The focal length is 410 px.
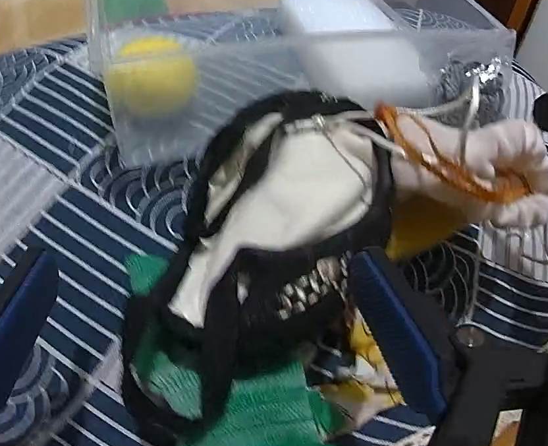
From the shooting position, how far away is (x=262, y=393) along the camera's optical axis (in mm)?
125

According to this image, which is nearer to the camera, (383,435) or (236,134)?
(383,435)

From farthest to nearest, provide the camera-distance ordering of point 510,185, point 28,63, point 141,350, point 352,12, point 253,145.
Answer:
point 352,12
point 28,63
point 253,145
point 510,185
point 141,350

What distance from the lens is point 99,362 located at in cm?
15.2

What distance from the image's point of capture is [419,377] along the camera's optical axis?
0.252 feet

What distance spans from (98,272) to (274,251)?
3.57 inches

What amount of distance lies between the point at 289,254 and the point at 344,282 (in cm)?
2.0

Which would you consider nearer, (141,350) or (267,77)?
(141,350)

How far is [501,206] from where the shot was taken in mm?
139

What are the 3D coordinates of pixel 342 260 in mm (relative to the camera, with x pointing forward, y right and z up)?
(129, 22, -12)

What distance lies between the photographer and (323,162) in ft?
0.504

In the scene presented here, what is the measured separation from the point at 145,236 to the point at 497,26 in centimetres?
25.4

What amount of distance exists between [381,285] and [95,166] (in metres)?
0.164

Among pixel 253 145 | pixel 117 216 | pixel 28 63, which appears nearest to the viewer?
pixel 253 145

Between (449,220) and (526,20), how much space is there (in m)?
1.363

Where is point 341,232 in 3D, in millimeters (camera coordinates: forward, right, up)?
(135, 23, -4)

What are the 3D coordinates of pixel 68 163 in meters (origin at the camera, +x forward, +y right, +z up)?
(0.198, -0.110, 0.030)

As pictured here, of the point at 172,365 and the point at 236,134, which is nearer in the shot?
the point at 172,365

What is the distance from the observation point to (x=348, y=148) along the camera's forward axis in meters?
0.157

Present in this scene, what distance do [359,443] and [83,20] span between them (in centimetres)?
53.7

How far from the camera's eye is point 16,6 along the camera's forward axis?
1.330 ft

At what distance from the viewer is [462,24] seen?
0.247 meters

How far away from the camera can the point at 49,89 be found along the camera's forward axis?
219 mm
